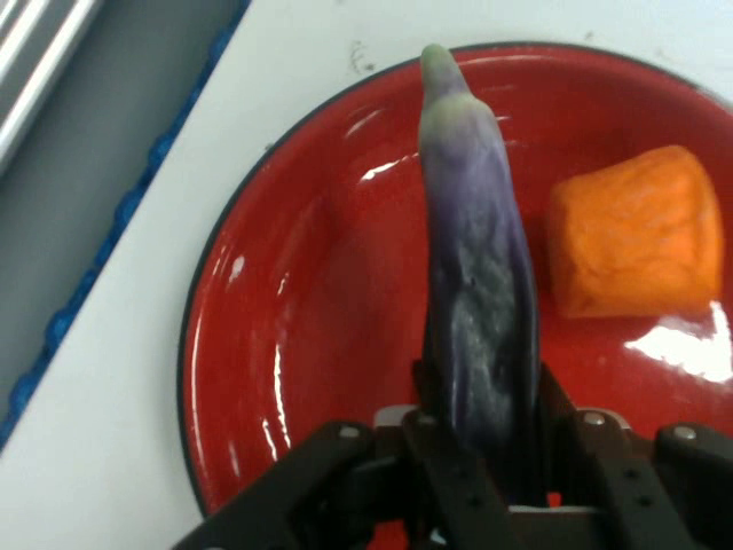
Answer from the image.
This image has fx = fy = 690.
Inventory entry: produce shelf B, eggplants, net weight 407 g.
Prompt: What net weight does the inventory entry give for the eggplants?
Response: The entry gives a net weight of 407 g.

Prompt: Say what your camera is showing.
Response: A black gripper is at a purple eggplant over a glossy red plate with a dark rim, with an orange chunk also on the plate and a white surface underneath.

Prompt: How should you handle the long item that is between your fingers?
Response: Grip it gently but steadily around the middle so that it doesn't bruise or slip.

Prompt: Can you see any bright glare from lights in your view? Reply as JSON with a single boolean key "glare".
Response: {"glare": true}

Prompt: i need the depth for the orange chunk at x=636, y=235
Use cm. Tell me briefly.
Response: 23.0 centimeters or so.

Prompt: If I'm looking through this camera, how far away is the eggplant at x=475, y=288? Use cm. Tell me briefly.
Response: 15.2 centimeters or so.

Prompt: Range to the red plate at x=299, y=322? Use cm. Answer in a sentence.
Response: It's roughly 28.0 centimeters from the lens.

